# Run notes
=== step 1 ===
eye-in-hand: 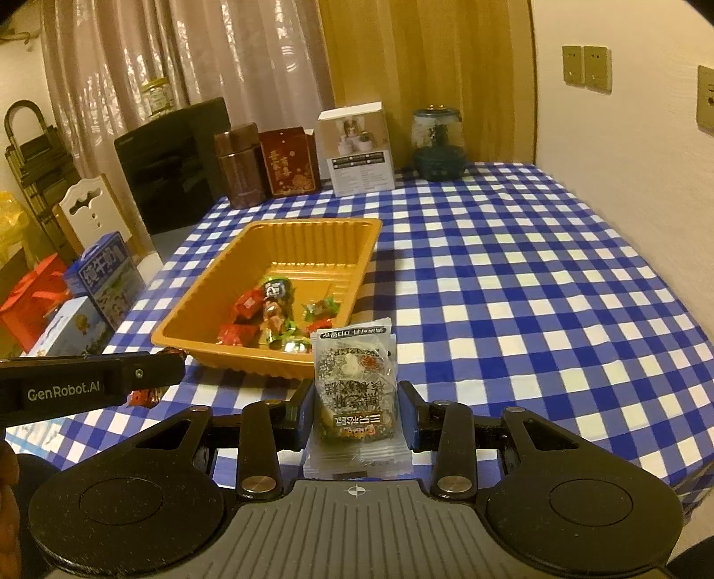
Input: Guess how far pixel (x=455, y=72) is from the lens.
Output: Roughly 62.2 centimetres.
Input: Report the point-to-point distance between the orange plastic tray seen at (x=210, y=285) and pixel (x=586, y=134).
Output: Roughly 73.0 centimetres.
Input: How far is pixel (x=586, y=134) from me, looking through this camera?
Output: Roughly 48.2 centimetres.
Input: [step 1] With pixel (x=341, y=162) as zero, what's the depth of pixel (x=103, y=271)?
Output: Roughly 12.9 centimetres.
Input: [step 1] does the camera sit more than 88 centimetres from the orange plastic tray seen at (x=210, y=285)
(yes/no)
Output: No.
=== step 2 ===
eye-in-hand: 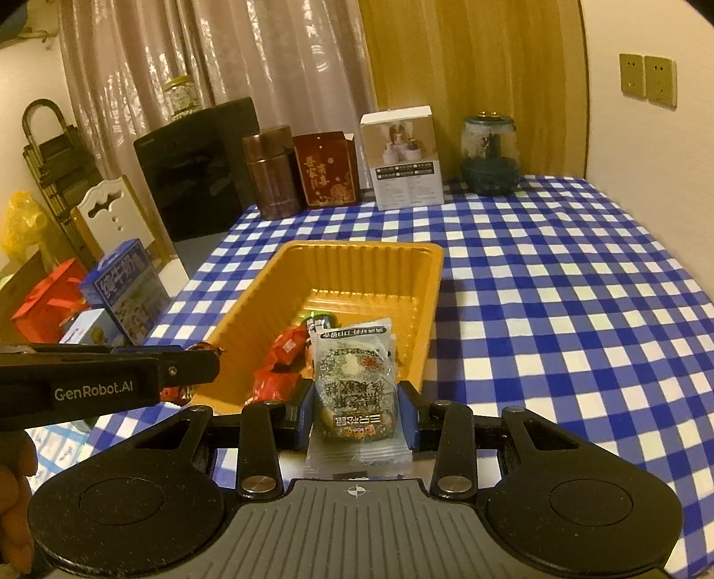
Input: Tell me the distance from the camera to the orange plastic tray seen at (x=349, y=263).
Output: Roughly 43.4 centimetres.
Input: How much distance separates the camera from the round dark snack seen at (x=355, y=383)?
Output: Roughly 14.0 centimetres.
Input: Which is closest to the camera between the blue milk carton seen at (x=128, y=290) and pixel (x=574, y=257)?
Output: Pixel (x=574, y=257).
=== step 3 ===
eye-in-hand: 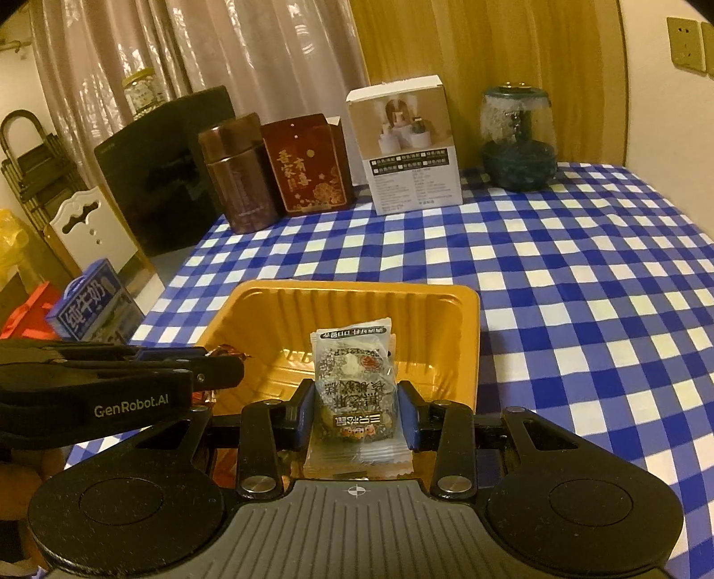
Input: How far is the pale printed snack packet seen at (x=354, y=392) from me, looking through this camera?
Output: Roughly 13.7 centimetres.
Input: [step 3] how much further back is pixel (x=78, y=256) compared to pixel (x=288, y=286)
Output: Roughly 65.9 centimetres.
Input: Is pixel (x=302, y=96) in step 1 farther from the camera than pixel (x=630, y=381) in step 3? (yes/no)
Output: Yes.
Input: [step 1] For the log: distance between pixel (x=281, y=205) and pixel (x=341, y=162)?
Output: Roughly 16.8 centimetres.
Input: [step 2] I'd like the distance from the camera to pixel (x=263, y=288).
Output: Roughly 39.0 centimetres.
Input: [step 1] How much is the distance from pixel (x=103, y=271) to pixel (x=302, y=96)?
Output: Roughly 119.3 centimetres.
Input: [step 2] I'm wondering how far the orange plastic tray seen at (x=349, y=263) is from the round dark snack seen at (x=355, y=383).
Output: Roughly 30.8 centimetres.
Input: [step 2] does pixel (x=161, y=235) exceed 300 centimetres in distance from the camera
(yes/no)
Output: No.
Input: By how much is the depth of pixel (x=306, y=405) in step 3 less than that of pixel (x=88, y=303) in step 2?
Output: 61.6 centimetres.
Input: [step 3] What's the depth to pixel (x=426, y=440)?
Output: Roughly 9.4 centimetres.
